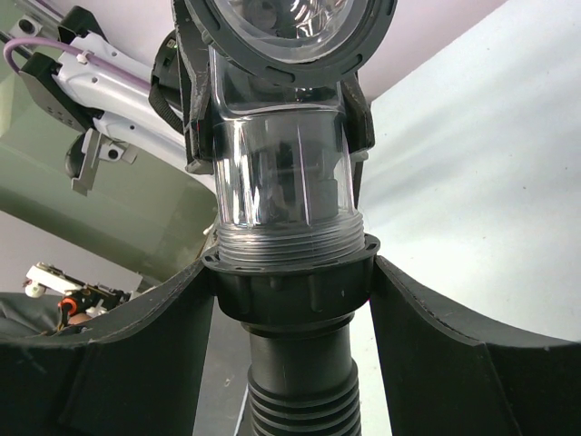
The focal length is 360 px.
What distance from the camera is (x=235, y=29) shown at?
0.348 ft

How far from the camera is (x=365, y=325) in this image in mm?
393

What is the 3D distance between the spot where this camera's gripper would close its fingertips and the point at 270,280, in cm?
3.5

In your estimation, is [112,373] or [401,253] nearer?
[112,373]

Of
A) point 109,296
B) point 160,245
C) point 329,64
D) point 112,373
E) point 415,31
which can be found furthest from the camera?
point 160,245

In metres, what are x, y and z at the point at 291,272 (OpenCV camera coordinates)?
(0.000, 0.016, 0.113)

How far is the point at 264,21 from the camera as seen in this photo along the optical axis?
0.114 metres

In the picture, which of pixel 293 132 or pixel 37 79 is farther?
pixel 37 79

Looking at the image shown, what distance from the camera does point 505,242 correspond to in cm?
30.8

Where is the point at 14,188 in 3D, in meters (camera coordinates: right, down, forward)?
(-1.410, -0.171, 1.779)

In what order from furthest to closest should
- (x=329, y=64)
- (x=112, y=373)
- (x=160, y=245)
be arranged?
(x=160, y=245) > (x=329, y=64) > (x=112, y=373)

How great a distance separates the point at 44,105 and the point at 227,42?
369 millimetres

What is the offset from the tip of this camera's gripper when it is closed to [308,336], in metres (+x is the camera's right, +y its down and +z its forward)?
(0.006, 0.021, -0.032)

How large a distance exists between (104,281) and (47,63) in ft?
6.356

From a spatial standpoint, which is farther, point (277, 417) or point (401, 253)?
point (401, 253)

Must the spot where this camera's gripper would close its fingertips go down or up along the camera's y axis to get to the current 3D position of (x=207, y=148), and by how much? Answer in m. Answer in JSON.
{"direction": "up", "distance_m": 0.045}

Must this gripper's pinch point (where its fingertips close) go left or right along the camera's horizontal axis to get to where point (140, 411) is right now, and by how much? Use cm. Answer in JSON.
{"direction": "left", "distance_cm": 3.2}

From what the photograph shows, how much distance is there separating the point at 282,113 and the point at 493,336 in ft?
0.297

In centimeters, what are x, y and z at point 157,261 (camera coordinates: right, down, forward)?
(-83.4, 24.1, 217.6)

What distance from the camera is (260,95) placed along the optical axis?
0.404 feet

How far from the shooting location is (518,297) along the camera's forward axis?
27.7cm

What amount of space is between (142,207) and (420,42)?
5.372 ft

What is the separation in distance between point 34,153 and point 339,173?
1955 mm

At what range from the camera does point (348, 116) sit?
14.1 centimetres

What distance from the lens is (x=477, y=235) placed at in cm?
33.3

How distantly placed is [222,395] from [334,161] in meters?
0.527

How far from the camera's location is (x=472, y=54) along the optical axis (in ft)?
1.588
